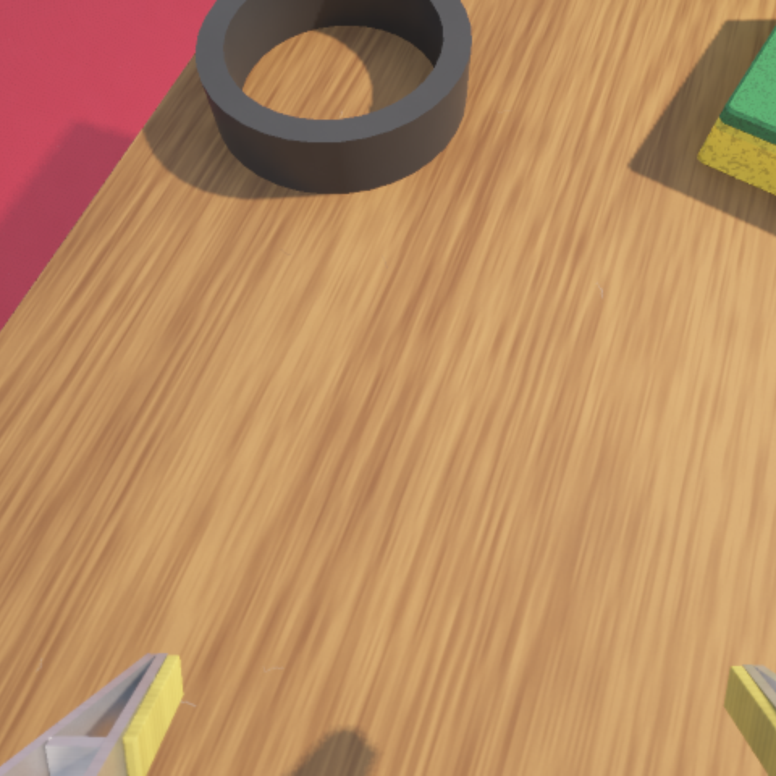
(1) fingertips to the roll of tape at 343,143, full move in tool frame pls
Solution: 28 millimeters left, 94 millimeters up, 127 millimeters forward
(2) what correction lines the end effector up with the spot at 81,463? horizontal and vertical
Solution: 102 millimeters left, 3 millimeters up
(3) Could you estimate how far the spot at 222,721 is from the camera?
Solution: 158 millimeters
